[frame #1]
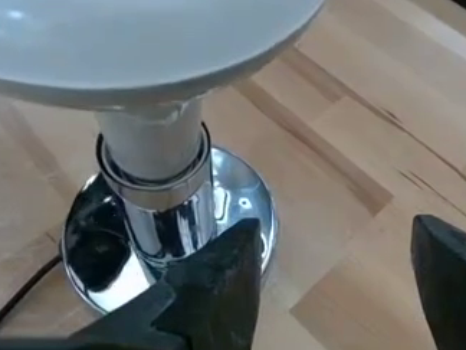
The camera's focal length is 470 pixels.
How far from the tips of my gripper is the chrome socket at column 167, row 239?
approx. 9.8cm
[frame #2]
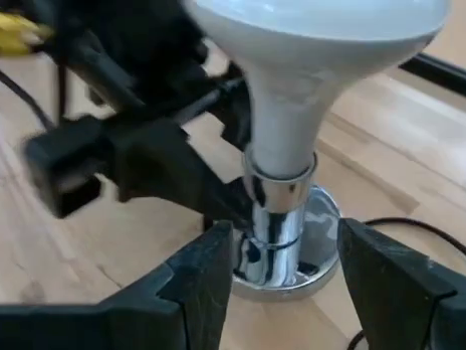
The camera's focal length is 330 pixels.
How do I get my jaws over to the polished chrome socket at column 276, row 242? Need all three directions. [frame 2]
0.2cm to the left; 4.5cm down; 7.1cm forward
